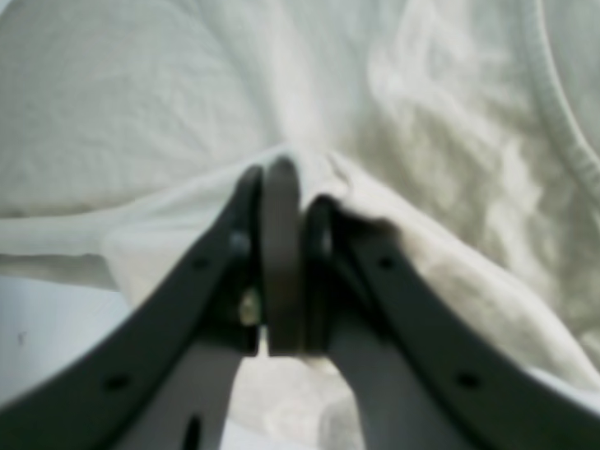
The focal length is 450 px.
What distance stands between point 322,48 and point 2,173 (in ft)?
1.444

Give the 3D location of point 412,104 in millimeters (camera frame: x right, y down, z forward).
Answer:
(49, -53, 198)

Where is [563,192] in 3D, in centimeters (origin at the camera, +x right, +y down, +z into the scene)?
(9.3, -1.2, 15.9)

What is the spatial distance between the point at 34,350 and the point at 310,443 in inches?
12.40

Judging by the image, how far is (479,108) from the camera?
7.06 inches

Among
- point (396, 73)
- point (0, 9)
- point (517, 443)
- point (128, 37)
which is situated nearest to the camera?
point (517, 443)

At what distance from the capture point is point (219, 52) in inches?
11.24

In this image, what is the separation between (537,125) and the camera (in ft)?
0.544

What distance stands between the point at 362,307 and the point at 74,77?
422mm

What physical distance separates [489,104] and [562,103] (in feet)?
0.083

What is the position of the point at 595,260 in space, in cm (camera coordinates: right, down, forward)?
(9.9, 1.2, 15.1)

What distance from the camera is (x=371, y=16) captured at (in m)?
0.216

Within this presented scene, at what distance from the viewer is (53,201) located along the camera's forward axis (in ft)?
1.355

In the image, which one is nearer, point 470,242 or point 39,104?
point 470,242

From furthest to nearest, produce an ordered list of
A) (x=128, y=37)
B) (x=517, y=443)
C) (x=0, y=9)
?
(x=0, y=9) > (x=128, y=37) > (x=517, y=443)

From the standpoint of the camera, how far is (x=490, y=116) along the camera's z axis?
0.176m

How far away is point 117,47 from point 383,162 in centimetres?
27.4

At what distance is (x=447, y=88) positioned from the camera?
18.8cm

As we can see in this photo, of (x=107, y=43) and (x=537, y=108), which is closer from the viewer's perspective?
(x=537, y=108)

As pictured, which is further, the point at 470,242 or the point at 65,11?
the point at 65,11

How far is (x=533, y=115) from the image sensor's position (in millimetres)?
167

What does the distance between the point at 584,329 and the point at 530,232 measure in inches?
1.44

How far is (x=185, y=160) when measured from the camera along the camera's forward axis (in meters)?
0.295
